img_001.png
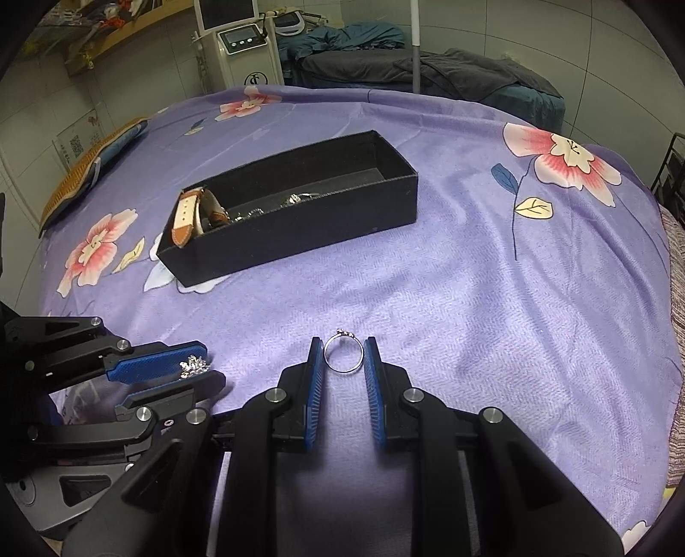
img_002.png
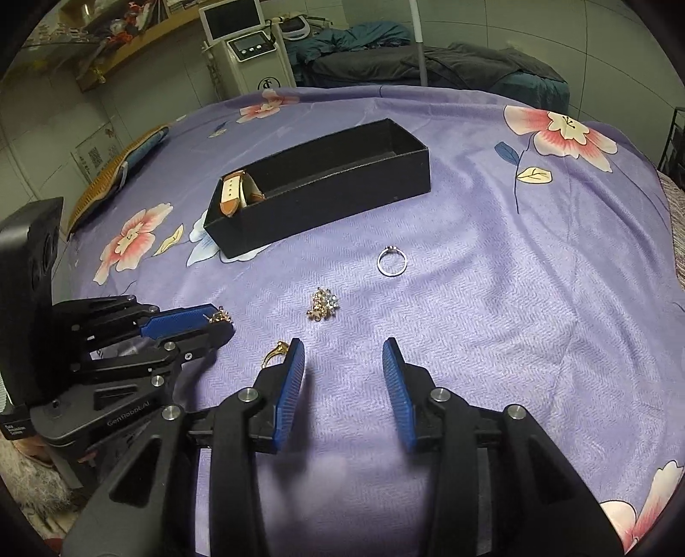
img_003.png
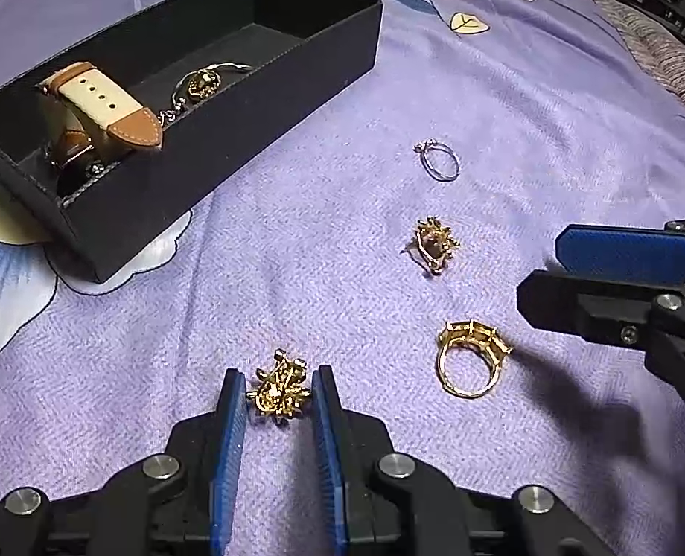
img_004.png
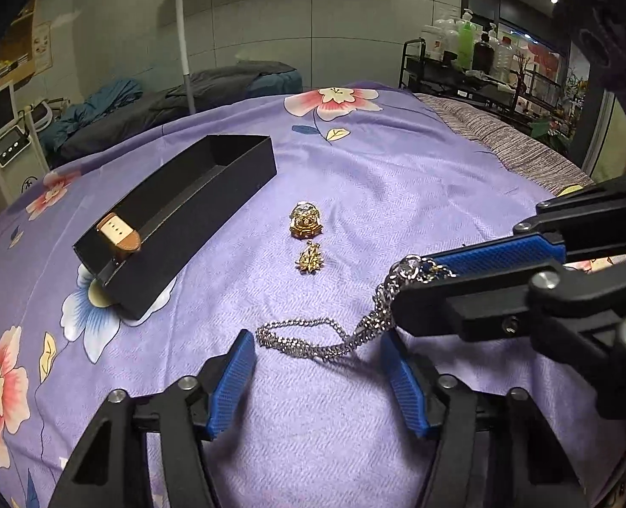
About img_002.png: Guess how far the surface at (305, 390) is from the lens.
Roughly 5 inches.
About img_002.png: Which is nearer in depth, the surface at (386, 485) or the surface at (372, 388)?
The surface at (386, 485), it seems.
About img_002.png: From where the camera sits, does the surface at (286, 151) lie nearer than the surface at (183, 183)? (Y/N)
Y
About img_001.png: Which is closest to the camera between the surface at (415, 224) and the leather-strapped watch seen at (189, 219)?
The leather-strapped watch seen at (189, 219) is nearer.
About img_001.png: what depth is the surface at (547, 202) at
It's 7 inches away.
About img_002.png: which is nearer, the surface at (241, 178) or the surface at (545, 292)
That's the surface at (545, 292).
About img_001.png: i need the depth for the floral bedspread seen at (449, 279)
It's roughly 6 inches from the lens.
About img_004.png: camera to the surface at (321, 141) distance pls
Estimated at 12 inches.
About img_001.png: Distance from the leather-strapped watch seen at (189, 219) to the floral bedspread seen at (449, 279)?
I get 7 inches.
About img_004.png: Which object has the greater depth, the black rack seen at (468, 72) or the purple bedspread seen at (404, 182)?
My answer is the black rack.
